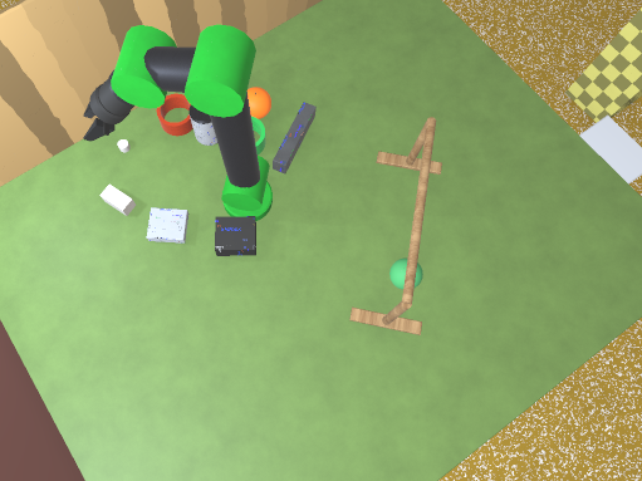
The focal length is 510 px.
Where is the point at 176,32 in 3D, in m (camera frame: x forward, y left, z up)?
(1.564, 0.456, 0.658)

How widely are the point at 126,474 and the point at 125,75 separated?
2.616 ft

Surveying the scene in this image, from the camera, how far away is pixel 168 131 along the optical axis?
1.272 m

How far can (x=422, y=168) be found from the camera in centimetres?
108.5

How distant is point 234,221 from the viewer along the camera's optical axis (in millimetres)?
1175

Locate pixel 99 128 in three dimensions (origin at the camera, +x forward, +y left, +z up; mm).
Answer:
(947, 430, 219)

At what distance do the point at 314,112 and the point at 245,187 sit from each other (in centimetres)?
33.4

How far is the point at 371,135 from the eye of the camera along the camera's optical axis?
1.337 m

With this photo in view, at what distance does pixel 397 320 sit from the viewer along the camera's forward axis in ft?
3.840

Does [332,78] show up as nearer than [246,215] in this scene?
No

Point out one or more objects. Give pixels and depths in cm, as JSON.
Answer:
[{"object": "box", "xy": [167, 225], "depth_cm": 118.0}]

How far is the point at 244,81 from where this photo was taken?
2.504ft

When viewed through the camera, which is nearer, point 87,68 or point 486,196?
point 486,196

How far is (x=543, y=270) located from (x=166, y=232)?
892 millimetres

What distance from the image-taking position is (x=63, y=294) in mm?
1128

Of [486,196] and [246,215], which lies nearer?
[246,215]

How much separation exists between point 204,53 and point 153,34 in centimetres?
15.3

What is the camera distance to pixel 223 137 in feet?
2.969
